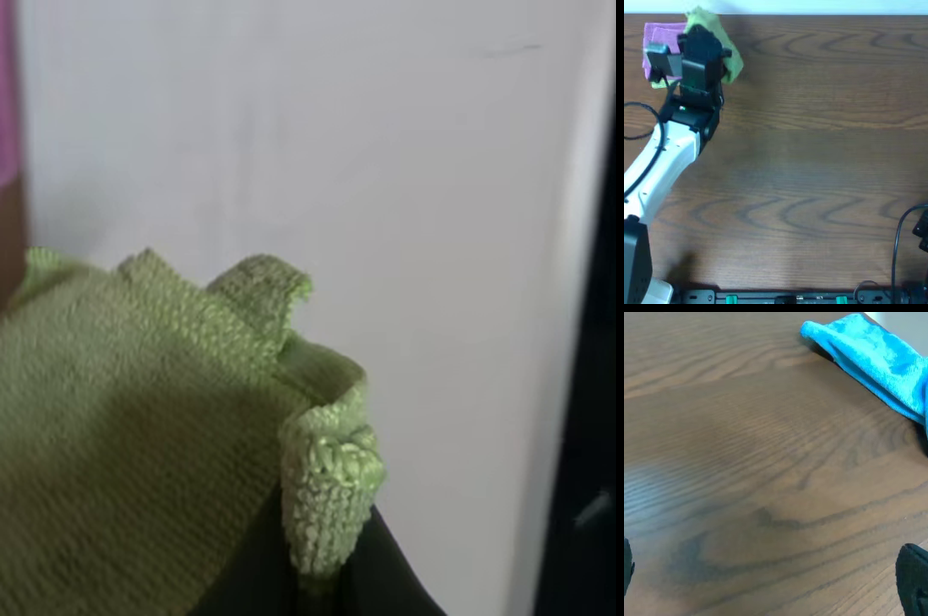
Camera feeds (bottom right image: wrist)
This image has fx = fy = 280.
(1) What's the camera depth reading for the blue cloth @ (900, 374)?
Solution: Roughly 37.2 cm.
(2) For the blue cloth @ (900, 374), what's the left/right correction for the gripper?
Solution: Right by 18.6 cm.
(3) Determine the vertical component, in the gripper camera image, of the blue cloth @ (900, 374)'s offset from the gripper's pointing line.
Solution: Up by 2.6 cm.
